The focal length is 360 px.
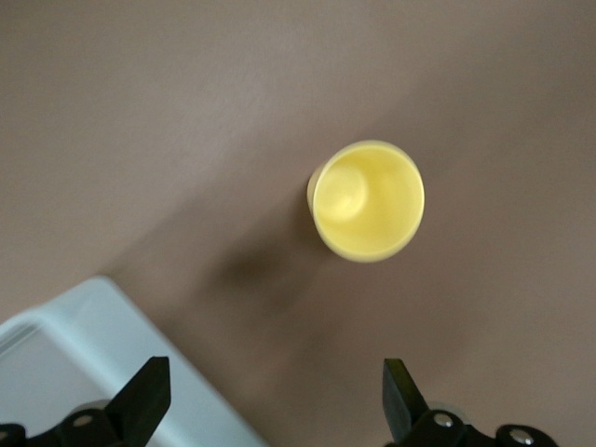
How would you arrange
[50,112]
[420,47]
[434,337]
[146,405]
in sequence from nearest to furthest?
[146,405], [50,112], [420,47], [434,337]

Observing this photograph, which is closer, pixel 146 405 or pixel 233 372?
pixel 146 405

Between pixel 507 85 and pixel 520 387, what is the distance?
1.041 feet

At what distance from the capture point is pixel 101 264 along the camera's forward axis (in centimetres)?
29.6

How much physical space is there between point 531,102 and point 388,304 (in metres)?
0.23

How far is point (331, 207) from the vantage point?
318 millimetres

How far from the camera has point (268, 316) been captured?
32.9 cm

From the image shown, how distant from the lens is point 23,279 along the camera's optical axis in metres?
0.29

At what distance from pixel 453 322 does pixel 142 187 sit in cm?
32.0

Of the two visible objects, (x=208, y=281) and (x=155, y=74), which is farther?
(x=208, y=281)

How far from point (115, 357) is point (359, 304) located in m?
0.21

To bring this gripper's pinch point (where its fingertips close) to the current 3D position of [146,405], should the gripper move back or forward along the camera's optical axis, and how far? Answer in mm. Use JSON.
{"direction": "back", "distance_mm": 37}

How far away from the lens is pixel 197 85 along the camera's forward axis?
0.28m

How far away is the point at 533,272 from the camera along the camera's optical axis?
0.37 meters

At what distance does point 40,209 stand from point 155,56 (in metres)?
0.15

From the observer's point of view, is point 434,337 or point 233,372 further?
point 434,337

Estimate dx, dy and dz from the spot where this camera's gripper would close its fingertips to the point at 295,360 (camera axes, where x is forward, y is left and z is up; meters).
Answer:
(0.177, -0.005, -0.064)

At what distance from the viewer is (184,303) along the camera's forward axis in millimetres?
313

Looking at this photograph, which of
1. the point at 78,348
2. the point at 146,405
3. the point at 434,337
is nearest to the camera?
the point at 146,405

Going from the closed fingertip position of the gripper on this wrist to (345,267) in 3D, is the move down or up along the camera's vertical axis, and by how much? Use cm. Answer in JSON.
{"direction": "up", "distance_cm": 2.5}

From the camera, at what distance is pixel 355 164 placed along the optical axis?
305 mm

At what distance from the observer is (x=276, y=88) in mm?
295

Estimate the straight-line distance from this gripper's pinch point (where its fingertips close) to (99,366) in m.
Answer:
0.11

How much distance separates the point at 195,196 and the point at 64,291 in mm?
133

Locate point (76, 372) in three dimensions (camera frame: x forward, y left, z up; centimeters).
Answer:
(30.7, 19.2, -12.4)

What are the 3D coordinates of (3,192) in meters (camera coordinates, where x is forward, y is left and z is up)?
(0.275, 0.229, 0.027)

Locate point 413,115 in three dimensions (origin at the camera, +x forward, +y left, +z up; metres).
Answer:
(0.318, -0.100, 0.100)
